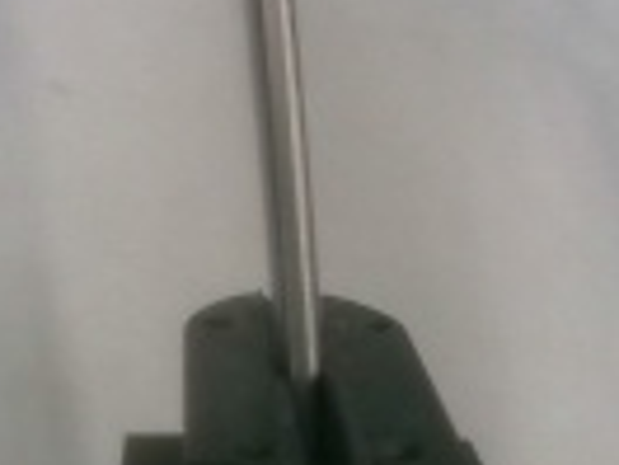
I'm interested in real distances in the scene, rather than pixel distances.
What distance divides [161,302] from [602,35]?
0.118m

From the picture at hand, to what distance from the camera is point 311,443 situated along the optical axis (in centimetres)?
8.4

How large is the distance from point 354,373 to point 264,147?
77mm

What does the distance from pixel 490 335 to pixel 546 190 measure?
34 millimetres

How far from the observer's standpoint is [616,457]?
0.181 meters

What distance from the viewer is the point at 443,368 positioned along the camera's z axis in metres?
0.169

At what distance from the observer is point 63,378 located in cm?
13.6

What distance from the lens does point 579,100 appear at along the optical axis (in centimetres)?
20.7

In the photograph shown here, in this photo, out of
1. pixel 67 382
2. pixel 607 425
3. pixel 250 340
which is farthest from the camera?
pixel 607 425

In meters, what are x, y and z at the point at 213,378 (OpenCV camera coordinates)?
(-0.009, 0.013, 0.088)

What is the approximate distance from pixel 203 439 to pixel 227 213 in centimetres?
8.2

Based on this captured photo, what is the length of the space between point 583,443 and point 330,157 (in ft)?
0.215

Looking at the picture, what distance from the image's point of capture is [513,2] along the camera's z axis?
0.681 ft

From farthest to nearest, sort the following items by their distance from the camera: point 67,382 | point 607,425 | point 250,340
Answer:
point 607,425
point 67,382
point 250,340

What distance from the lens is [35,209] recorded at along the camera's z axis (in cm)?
14.2

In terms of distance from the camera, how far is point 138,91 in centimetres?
15.8

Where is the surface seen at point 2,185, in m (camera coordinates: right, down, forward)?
(-0.043, -0.007, 0.141)

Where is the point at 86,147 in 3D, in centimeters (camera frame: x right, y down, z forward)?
(-3.3, -1.2, 15.0)

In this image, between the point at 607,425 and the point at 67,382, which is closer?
the point at 67,382

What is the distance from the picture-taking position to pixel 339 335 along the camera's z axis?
0.310 ft

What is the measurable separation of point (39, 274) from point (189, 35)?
5.0cm

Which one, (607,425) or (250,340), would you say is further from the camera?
(607,425)
